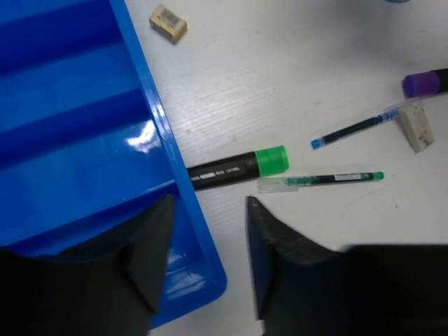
Horizontally, the blue tray at column 84, row 105 is offset from the gripper to the left.
The green-capped marker at column 238, row 166 sits 5 in from the gripper's fingertips.
Measured sideways from the fingers, the position of the blue pen at column 357, row 128 is 6 in to the right.
Between the purple-ended marker at column 427, row 82 and the green pen at column 318, row 180, the end effector is closest to the green pen.
For the fingertips to be even with the blue tray at column 84, row 105, the arm must advance 4 in.
